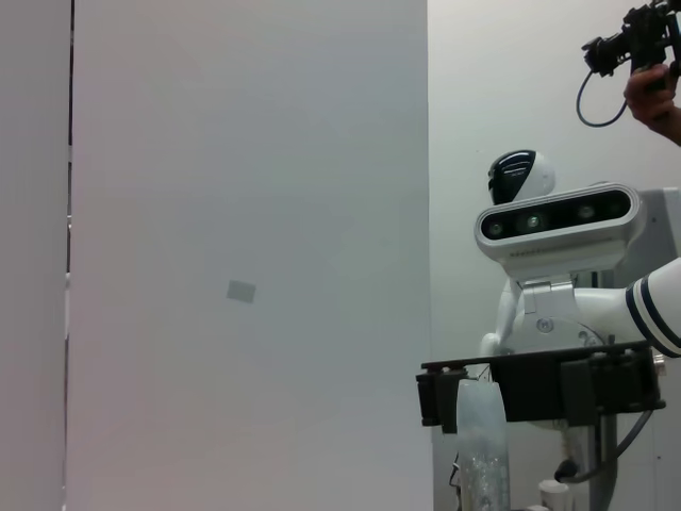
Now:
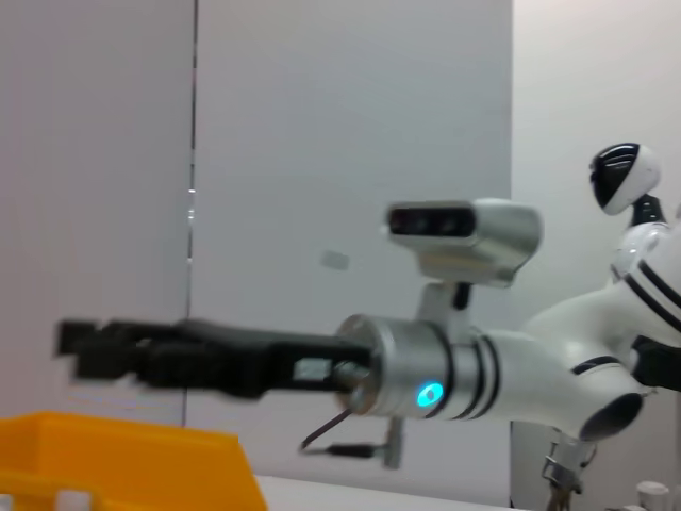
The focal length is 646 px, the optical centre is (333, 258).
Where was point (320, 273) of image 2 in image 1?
[225, 305]
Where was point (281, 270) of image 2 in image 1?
[179, 304]
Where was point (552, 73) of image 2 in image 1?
[448, 80]
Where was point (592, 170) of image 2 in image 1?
[490, 177]
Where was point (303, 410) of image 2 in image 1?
[209, 462]
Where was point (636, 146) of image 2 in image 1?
[532, 153]
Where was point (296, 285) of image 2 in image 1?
[197, 320]
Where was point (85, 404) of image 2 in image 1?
out of view
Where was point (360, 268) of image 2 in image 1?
[269, 299]
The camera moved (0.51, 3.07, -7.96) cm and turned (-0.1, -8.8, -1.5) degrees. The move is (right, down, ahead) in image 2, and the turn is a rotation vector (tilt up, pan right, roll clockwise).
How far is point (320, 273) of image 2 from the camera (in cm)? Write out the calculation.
Match in image 1: (225, 305)
Lens distortion: small
Corrected for the turn = (225, 305) rotated by (0.1, 8.8, 1.5) degrees = (324, 302)
Disparity in y = 302 − 273 = 29 px
Pixels from centre = 302 − 258 = 44 px
Depth = (focal length × move down − pixels from centre × move ahead) / disparity = (646 × 3.07 − 44 × (-7.96)) / 29 = (1983.22 − (-350.24)) / 29 = 2333.46 / 29 = 80.5 cm
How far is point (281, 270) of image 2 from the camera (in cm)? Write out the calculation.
Match in image 1: (179, 304)
Lens distortion: small
Corrected for the turn = (179, 304) rotated by (0.1, 8.8, 1.5) degrees = (280, 299)
Disparity in y = 299 − 270 = 29 px
Pixels from centre = 299 − 258 = 41 px
Depth = (focal length × move down − pixels from centre × move ahead) / disparity = (646 × 3.07 − 41 × (-7.96)) / 29 = (1983.22 − (-326.36)) / 29 = 2309.58 / 29 = 79.6 cm
